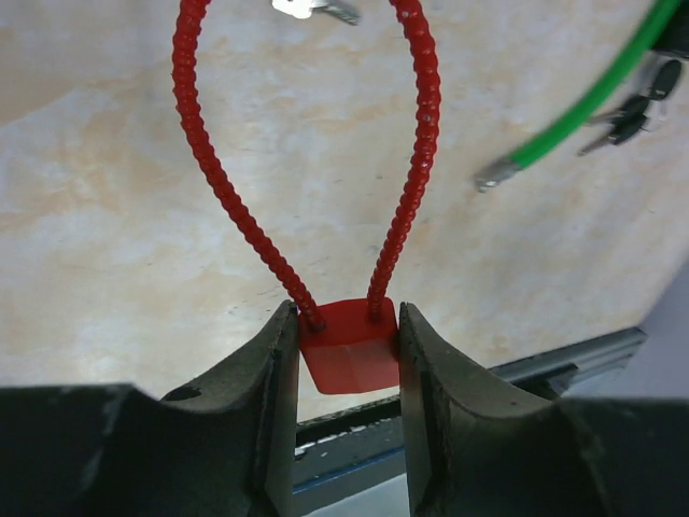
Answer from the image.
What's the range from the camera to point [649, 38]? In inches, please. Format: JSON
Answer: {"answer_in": 11.2}
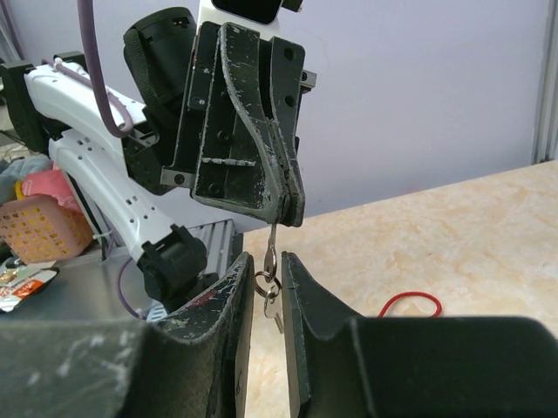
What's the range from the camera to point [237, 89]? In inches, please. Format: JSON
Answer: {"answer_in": 6.8}
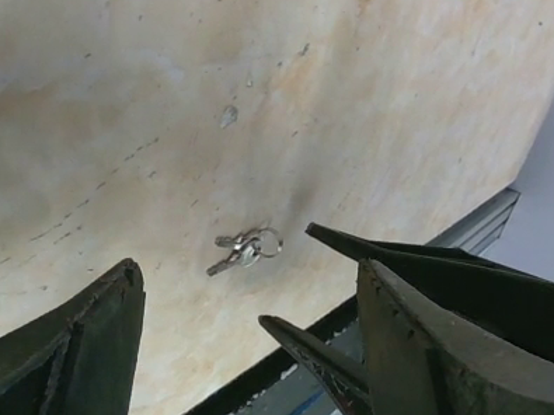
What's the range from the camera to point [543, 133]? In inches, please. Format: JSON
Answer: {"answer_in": 28.8}
